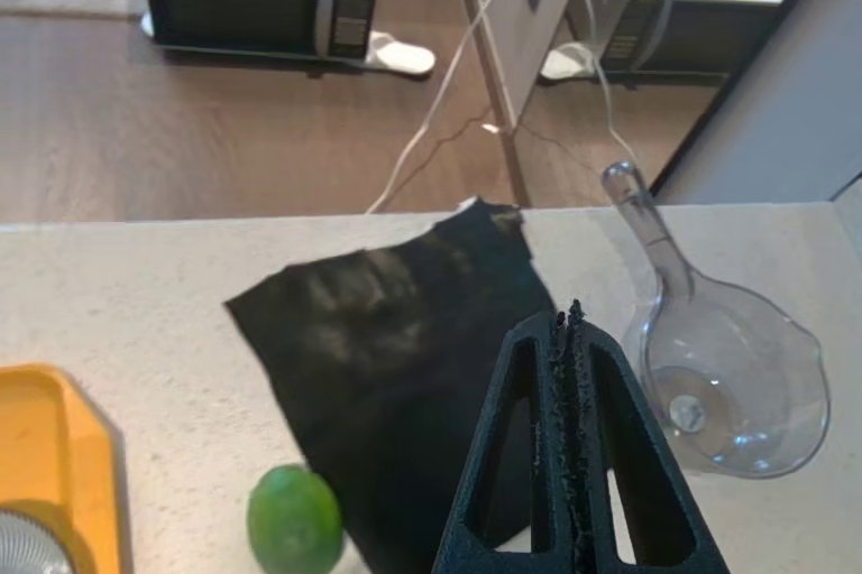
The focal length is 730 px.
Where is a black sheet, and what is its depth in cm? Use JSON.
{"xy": [395, 342], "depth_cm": 57.7}
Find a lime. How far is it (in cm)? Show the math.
Pixel: (294, 524)
Edge pixels: (246, 525), (342, 525)
Size in pixels = 342 - 246 = 96 px
Actual size ~ 6.1 cm
Depth = focal length * actual size / size in pixels = 730 * 6.1 / 96 = 46.4 cm
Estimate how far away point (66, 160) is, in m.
1.489
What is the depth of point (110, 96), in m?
1.581
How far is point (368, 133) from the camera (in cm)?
171.6
